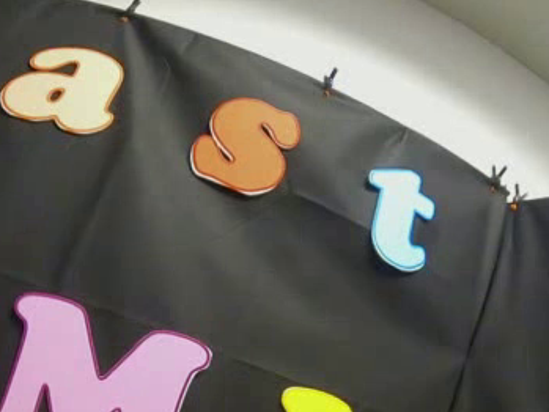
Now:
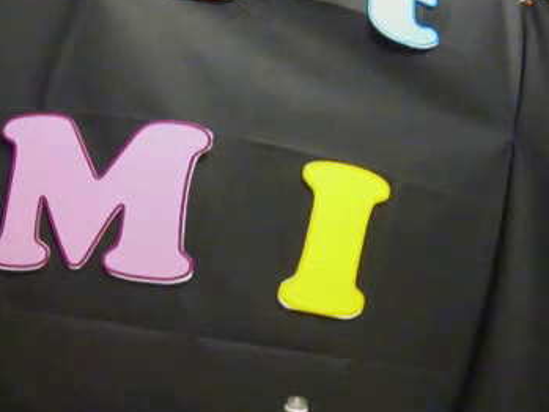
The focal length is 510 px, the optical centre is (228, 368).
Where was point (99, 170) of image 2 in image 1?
[103, 371]
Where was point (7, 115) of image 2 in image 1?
[22, 287]
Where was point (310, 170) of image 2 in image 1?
[288, 395]
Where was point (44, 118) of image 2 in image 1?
[58, 302]
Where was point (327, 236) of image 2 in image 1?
out of view
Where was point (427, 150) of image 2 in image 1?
[389, 376]
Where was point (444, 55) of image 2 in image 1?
[425, 277]
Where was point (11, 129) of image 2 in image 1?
[24, 306]
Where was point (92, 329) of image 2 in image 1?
out of view
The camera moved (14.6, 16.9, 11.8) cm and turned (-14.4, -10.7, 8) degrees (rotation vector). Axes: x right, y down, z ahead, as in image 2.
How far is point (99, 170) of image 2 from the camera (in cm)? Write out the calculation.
In image 1: (103, 371)
Lens distortion: too large to triangulate
Estimated depth ≈ 78.7 cm
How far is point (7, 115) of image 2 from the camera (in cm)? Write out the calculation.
In image 1: (22, 287)
Lens distortion: too large to triangulate
Estimated depth ≈ 73.7 cm
